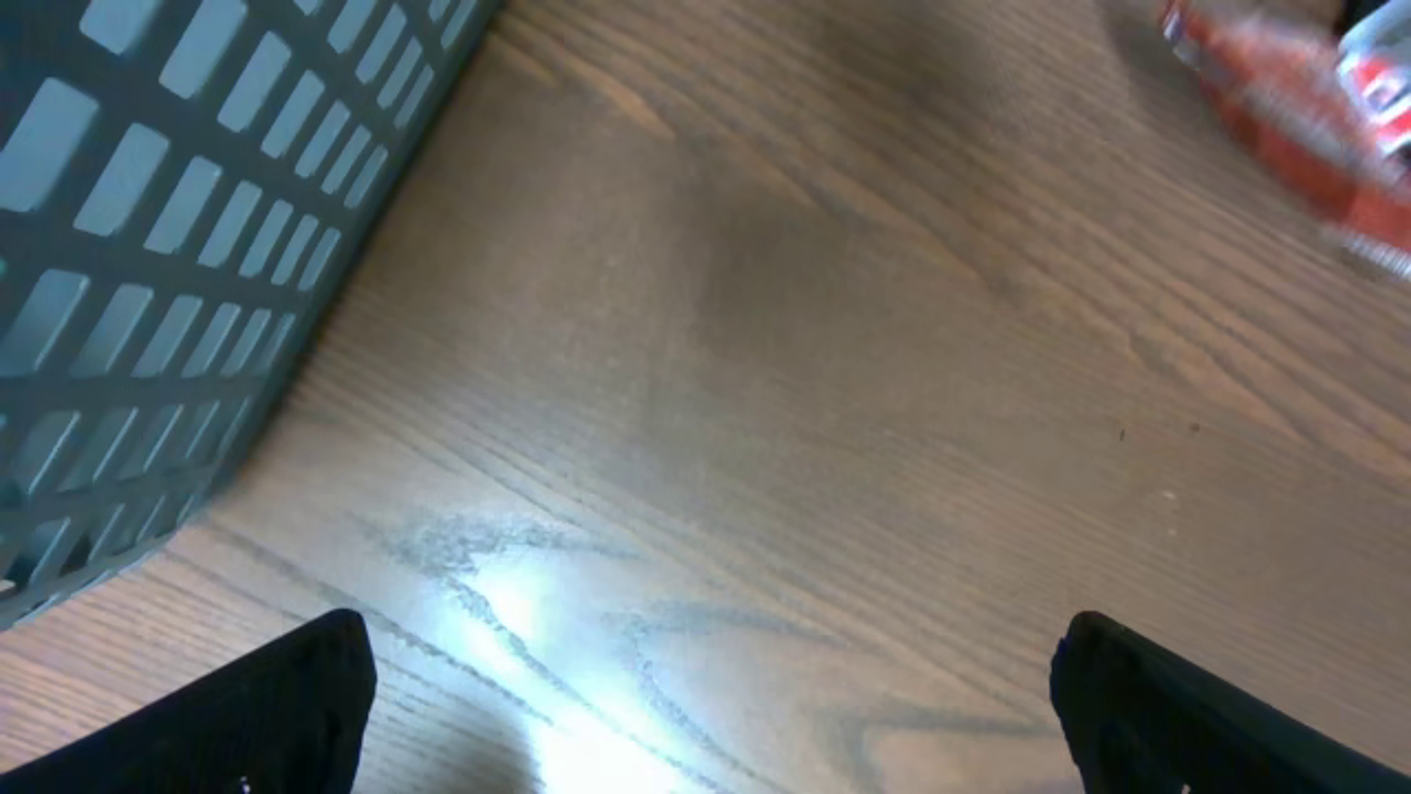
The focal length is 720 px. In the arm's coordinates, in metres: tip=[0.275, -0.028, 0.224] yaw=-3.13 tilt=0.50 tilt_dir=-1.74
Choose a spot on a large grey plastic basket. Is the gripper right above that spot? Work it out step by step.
Large grey plastic basket: at (212, 120)
Going straight down, the gripper lands at: (655, 488)
Error right in the image ≈ -0.116 m
Error up in the image ≈ 0.104 m
Image right, in the arm's axes = (cos(yaw), sin(yaw)) = (cos(-3.13), sin(-3.13)) = (-1.000, -0.012)
Image up, in the arm's axes = (-sin(yaw), cos(yaw)) = (0.012, -1.000)
Move = error right · image right + error up · image up = -0.116 · (-1.000, -0.012) + 0.104 · (0.012, -1.000) = (0.117, -0.103) m
Goal = tip + move = (0.275, -0.028) + (0.117, -0.103) = (0.392, -0.131) m
Distance to move = √(0.117² + (-0.103)²) = 0.156 m
Lined up (within 0.02 m)? 0.156 ≥ 0.02, so no
